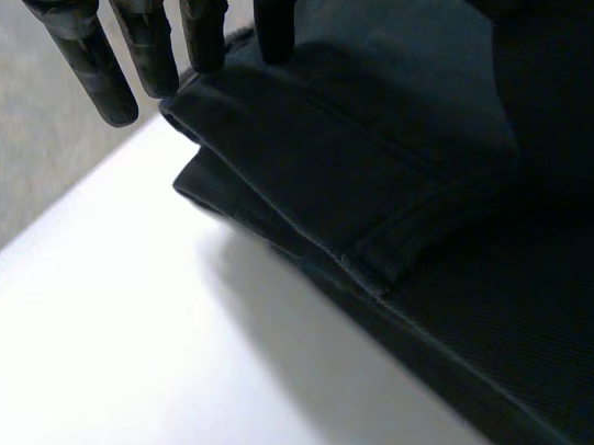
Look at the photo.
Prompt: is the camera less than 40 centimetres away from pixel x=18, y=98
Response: No.

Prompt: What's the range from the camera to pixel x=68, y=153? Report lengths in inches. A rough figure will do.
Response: Approx. 22 inches.

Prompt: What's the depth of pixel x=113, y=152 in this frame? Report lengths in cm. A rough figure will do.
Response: Approx. 57 centimetres.

